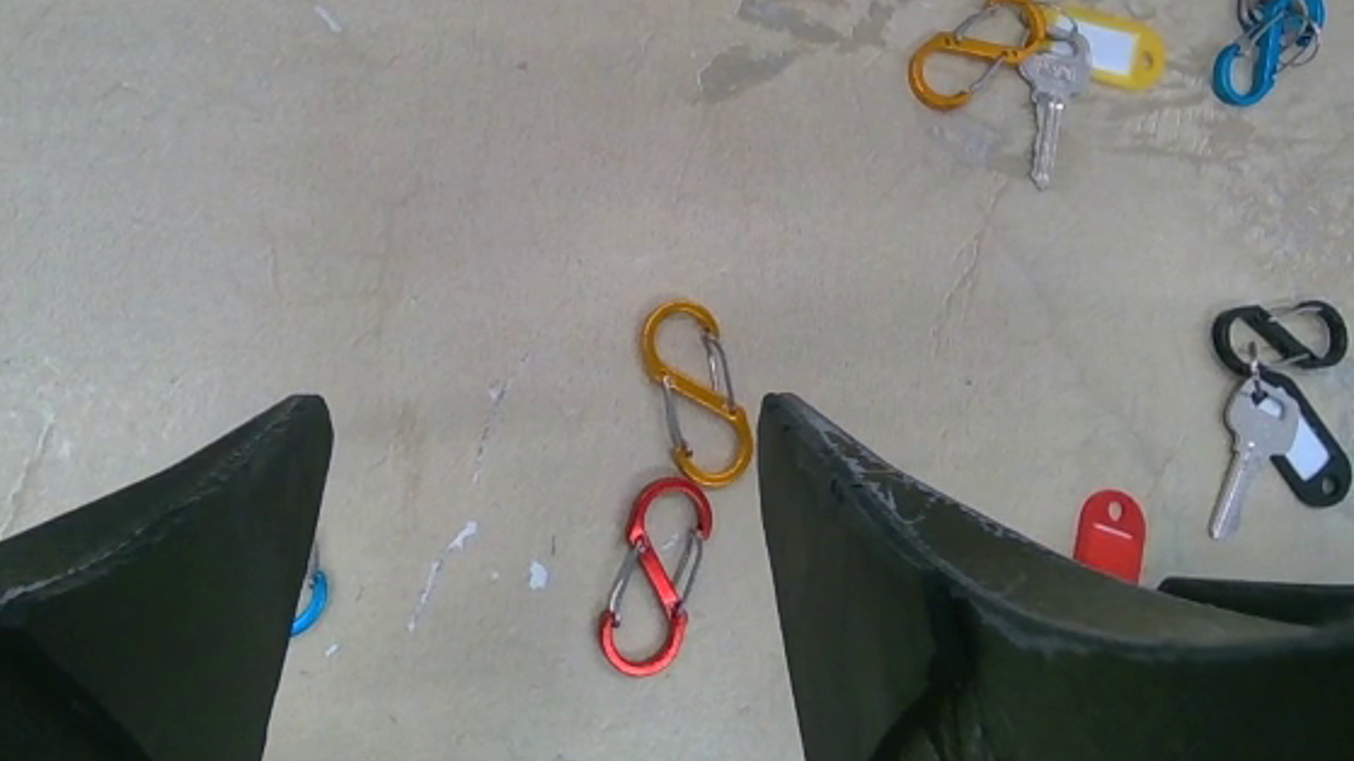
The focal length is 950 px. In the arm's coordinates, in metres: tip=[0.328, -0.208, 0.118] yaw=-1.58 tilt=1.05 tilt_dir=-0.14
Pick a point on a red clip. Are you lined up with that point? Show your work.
Red clip: pixel (674, 587)
Going straight down, the gripper lands at: (470, 429)
Error right in the image ≈ 0.054 m
Error up in the image ≈ -0.042 m
Image right, in the arm's axes = (cos(yaw), sin(yaw)) = (cos(-1.58), sin(-1.58)) = (-0.009, -1.000)
Image up, in the arm's axes = (-sin(yaw), cos(yaw)) = (1.000, -0.009)
Move = error right · image right + error up · image up = 0.054 · (-0.009, -1.000) + (-0.042) · (1.000, -0.009) = (-0.042, -0.054) m
Target = tip + move = (0.328, -0.208) + (-0.042, -0.054) = (0.286, -0.262) m
Length of the move = √((-0.042)² + (-0.054)²) = 0.068 m
Lined up (within 0.02 m)? 0.068 ≥ 0.02, so no
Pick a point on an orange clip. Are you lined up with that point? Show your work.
Orange clip: pixel (955, 42)
Going straight down, the gripper lands at: (470, 429)
Error right in the image ≈ 0.146 m
Error up in the image ≈ 0.118 m
Image right, in the arm's axes = (cos(yaw), sin(yaw)) = (cos(-1.58), sin(-1.58)) = (-0.009, -1.000)
Image up, in the arm's axes = (-sin(yaw), cos(yaw)) = (1.000, -0.009)
Move = error right · image right + error up · image up = 0.146 · (-0.009, -1.000) + 0.118 · (1.000, -0.009) = (0.117, -0.147) m
Target = tip + move = (0.328, -0.208) + (0.117, -0.147) = (0.445, -0.355) m
Length of the move = √(0.117² + (-0.147)²) = 0.188 m
Lined up (within 0.02 m)? 0.188 ≥ 0.02, so no
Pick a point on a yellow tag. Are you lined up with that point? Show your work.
Yellow tag: pixel (1127, 49)
Going straight down, the gripper lands at: (470, 429)
Error right in the image ≈ 0.212 m
Error up in the image ≈ 0.123 m
Image right, in the arm's axes = (cos(yaw), sin(yaw)) = (cos(-1.58), sin(-1.58)) = (-0.009, -1.000)
Image up, in the arm's axes = (-sin(yaw), cos(yaw)) = (1.000, -0.009)
Move = error right · image right + error up · image up = 0.212 · (-0.009, -1.000) + 0.123 · (1.000, -0.009) = (0.121, -0.213) m
Target = tip + move = (0.328, -0.208) + (0.121, -0.213) = (0.449, -0.421) m
Length of the move = √(0.121² + (-0.213)²) = 0.245 m
Lined up (within 0.02 m)? 0.245 ≥ 0.02, so no
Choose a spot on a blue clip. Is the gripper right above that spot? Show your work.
Blue clip: pixel (1299, 1)
Going straight down, the gripper lands at: (470, 429)
Error right in the image ≈ 0.283 m
Error up in the image ≈ 0.148 m
Image right, in the arm's axes = (cos(yaw), sin(yaw)) = (cos(-1.58), sin(-1.58)) = (-0.009, -1.000)
Image up, in the arm's axes = (-sin(yaw), cos(yaw)) = (1.000, -0.009)
Move = error right · image right + error up · image up = 0.283 · (-0.009, -1.000) + 0.148 · (1.000, -0.009) = (0.145, -0.284) m
Target = tip + move = (0.328, -0.208) + (0.145, -0.284) = (0.473, -0.492) m
Length of the move = √(0.145² + (-0.284)²) = 0.319 m
Lined up (within 0.02 m)? 0.319 ≥ 0.02, so no
